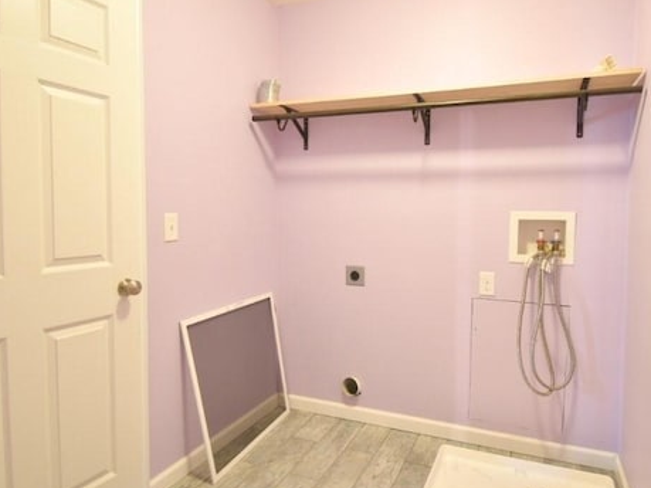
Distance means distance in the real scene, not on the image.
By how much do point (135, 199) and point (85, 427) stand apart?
0.84 meters

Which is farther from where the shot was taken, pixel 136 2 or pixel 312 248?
pixel 312 248

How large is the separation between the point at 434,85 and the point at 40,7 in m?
1.65

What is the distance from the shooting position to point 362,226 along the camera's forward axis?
234cm

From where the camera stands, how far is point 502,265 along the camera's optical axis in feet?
6.69

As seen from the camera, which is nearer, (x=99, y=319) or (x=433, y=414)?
(x=99, y=319)

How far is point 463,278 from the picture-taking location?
2.13 meters

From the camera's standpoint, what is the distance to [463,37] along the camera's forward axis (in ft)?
6.71

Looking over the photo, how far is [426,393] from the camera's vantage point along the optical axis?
7.43ft

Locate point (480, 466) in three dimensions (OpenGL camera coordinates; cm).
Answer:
(73, -104, -192)

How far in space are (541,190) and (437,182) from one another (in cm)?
50

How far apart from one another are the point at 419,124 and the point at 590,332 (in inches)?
52.2

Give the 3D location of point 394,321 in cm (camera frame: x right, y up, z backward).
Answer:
(40, -43, -231)

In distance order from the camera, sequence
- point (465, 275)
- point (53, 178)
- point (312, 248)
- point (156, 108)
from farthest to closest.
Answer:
point (312, 248)
point (465, 275)
point (156, 108)
point (53, 178)

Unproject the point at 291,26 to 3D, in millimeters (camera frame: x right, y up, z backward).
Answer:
(-194, 1296, -2468)

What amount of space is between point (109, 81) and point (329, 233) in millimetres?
1301

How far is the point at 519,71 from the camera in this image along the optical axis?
1.94 meters

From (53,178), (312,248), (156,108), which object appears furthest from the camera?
(312,248)

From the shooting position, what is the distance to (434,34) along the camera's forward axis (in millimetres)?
2106

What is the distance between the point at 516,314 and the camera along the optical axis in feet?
6.62

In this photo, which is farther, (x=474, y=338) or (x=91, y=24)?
(x=474, y=338)

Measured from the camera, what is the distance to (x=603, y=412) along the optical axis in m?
1.89

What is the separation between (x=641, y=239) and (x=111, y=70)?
83.0 inches
